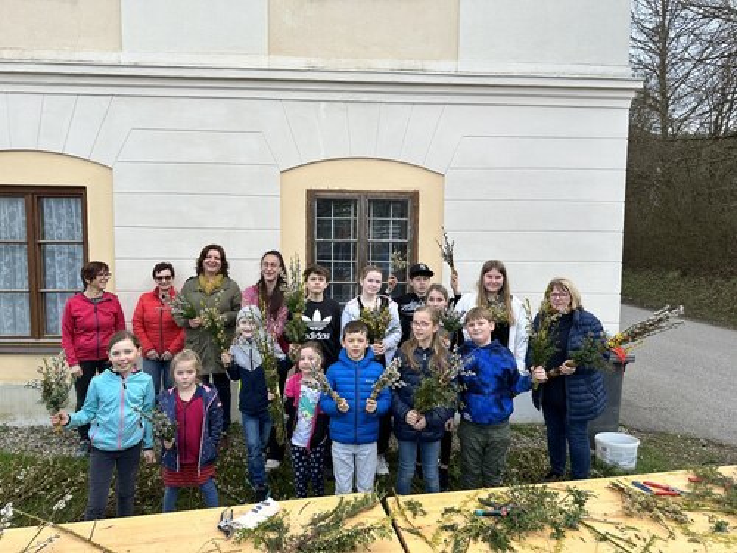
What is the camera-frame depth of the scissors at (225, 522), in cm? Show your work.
Edges: (228, 507), (226, 537)
True span across the line of sight ≈ 12.6 cm
Span in the image = √((228 - 226)² + (537 - 507)²) = 30 px
Focal length ≈ 590 px
Distance from the camera = focal length · true span / span in the image = 590 · 12.6 / 30 = 247.8 cm
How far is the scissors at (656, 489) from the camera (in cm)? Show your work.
Edges: (631, 483), (681, 495)
True span across the line of sight ≈ 25.8 cm
Span in the image = √((681 - 631)² + (495 - 483)²) = 51 px
Distance from the camera = focal length · true span / span in the image = 590 · 25.8 / 51 = 298.5 cm
